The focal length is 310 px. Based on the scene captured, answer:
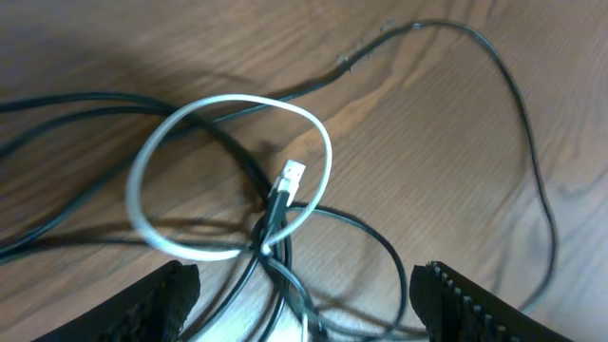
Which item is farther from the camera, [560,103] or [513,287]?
[560,103]

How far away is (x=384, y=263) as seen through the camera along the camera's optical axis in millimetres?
230

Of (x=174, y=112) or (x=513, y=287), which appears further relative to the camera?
(x=513, y=287)

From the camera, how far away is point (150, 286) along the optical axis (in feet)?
0.26

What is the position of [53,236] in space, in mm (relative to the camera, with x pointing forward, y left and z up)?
(160, 132, -34)

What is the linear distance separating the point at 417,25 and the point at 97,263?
30.3 centimetres

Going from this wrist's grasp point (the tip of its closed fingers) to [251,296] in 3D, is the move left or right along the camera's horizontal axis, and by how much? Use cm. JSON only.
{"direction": "left", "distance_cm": 3.3}

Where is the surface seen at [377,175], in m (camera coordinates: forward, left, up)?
(0.239, -0.055, -0.003)

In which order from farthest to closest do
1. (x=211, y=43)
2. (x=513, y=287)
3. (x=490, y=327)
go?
(x=513, y=287)
(x=211, y=43)
(x=490, y=327)

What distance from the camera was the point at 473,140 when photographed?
0.28m

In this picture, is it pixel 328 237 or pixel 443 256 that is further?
pixel 443 256

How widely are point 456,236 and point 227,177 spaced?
0.20 metres

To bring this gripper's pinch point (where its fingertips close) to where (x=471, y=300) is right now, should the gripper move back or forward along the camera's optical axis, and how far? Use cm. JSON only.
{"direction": "back", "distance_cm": 2.3}

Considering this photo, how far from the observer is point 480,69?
0.30m

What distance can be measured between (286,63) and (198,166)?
0.321ft

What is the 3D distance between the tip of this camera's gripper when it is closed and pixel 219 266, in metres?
0.11

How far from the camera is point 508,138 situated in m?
0.30

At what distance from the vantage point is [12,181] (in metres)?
0.16

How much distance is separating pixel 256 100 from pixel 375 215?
12.1cm

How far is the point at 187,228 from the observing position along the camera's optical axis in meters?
0.18

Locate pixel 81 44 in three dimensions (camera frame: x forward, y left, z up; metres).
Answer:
(0.177, 0.131, 0.074)

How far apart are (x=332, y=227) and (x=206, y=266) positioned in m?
0.09

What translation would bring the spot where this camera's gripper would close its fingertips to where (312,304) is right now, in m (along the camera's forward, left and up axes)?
(0.110, -0.005, -0.055)

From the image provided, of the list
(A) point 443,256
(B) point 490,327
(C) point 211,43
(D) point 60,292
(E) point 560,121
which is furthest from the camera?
(E) point 560,121

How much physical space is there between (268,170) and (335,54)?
4.26 inches

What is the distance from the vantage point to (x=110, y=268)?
167 mm

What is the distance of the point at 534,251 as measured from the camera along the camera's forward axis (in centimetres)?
29.3
